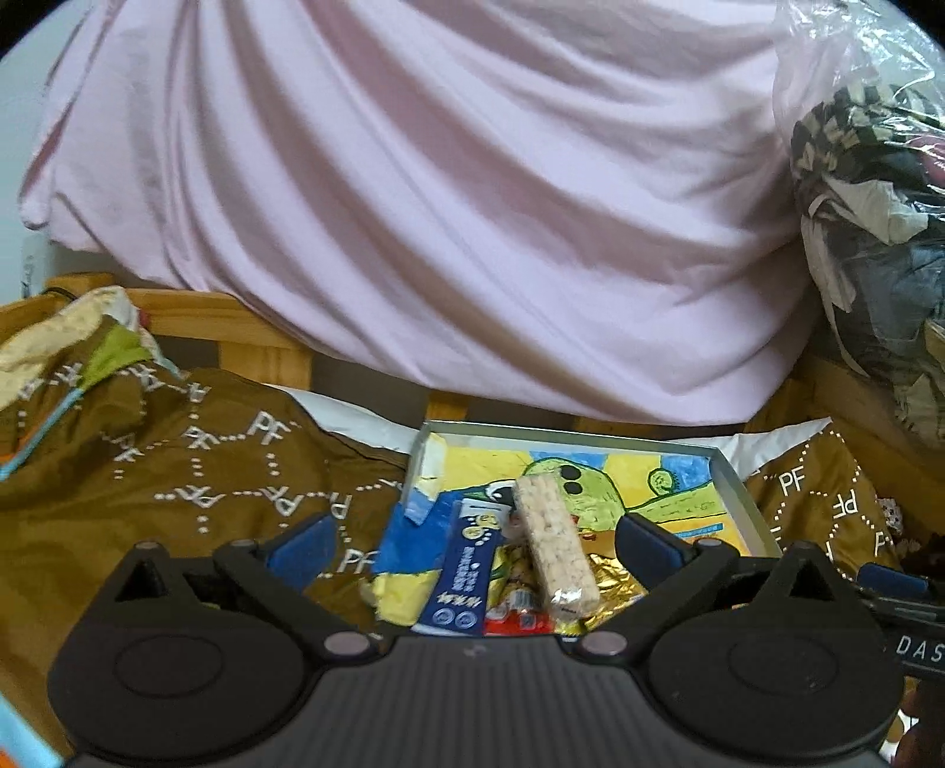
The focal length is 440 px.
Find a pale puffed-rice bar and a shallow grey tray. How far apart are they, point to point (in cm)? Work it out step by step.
Pale puffed-rice bar: at (553, 547), depth ≈ 30.0 cm
Shallow grey tray: at (730, 479), depth ≈ 43.1 cm
Gap across the image ≈ 23.3 cm
Depth gap = 43.1 − 30.0 = 13.1 cm
Distance = √(gap across the image² + depth gap²) = √(23.3² + 13.1²) = 26.7 cm
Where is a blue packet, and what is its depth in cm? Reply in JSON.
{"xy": [464, 582], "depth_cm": 29.5}
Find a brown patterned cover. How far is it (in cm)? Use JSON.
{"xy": [178, 473], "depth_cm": 29.4}
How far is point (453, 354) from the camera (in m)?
0.464
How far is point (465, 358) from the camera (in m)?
0.466
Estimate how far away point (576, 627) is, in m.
0.279
